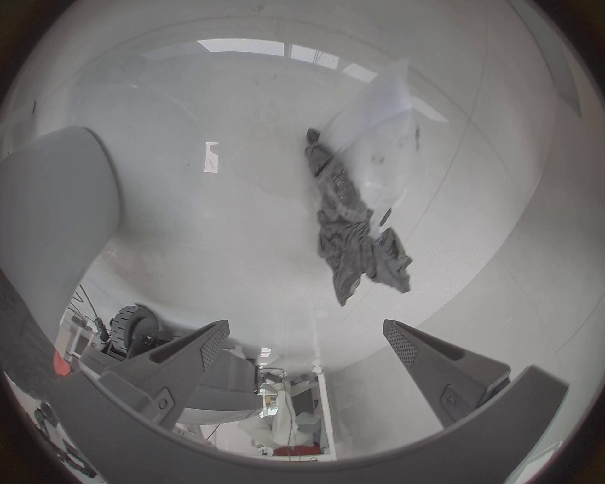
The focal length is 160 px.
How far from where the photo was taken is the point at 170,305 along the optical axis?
0.293 meters

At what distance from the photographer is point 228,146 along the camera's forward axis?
13.5 cm

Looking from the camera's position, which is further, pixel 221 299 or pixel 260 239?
pixel 221 299

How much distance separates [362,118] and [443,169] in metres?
0.141

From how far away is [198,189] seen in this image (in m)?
0.158

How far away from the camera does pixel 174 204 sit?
163mm

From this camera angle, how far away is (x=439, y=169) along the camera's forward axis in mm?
169

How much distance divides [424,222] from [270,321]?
38.0 centimetres

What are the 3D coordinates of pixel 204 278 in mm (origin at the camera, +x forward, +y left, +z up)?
(248, 163, -61)

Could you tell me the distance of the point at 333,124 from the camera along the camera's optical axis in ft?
0.438

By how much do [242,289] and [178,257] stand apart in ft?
0.394

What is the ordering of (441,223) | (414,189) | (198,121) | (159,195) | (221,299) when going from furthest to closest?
1. (221,299)
2. (441,223)
3. (414,189)
4. (159,195)
5. (198,121)

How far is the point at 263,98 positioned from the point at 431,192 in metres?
0.240

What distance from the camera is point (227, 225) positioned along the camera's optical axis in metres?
0.191

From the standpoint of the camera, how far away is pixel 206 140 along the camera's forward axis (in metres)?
0.127

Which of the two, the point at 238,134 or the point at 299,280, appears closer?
the point at 238,134

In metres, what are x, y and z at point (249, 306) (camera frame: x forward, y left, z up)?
(0.315, 0.108, -0.133)

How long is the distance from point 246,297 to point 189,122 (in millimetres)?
284

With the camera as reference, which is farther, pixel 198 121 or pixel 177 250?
pixel 177 250

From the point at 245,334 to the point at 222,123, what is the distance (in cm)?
47.9

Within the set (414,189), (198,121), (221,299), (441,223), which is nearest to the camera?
(198,121)

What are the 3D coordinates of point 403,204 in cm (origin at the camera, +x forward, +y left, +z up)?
(20.2, -14.1, 5.1)

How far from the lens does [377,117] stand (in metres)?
0.131
